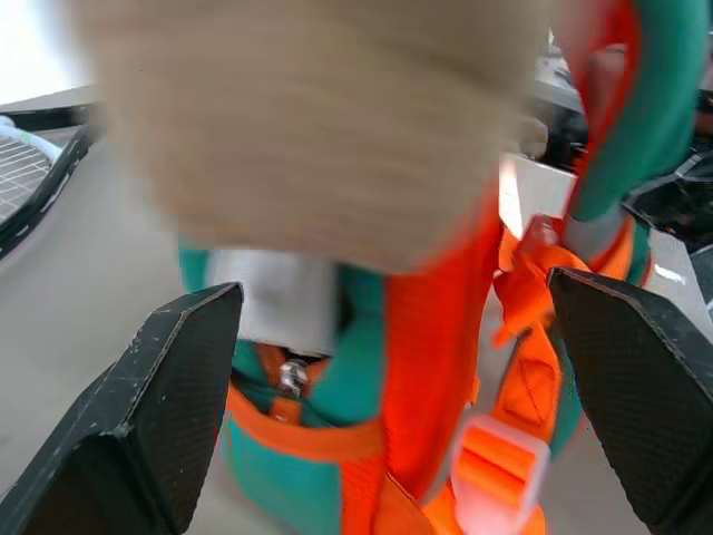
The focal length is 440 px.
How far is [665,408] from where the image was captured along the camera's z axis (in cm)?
6.4

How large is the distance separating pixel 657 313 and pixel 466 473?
0.098 metres

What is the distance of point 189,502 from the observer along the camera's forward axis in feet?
0.236

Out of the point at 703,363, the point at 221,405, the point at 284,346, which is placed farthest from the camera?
the point at 284,346

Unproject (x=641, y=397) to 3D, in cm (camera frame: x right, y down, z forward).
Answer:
(4.5, 2.1, 6.9)

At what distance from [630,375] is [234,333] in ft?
0.249

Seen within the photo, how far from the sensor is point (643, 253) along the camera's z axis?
5.74 inches

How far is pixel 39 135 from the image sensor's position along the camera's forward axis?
461 mm

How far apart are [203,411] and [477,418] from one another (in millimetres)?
105

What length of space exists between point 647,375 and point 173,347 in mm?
74

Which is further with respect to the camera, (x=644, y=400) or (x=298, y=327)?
(x=298, y=327)

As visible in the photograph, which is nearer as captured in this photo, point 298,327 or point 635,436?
point 635,436

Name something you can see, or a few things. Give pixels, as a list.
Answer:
- box [274, 297]

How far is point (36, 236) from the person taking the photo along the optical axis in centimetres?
34.9

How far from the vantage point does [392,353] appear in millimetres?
115

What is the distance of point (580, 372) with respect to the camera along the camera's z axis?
9.0 centimetres

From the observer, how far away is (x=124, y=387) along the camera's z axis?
0.061 meters

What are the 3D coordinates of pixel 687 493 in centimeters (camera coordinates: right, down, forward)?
(4.7, 3.2, 6.2)
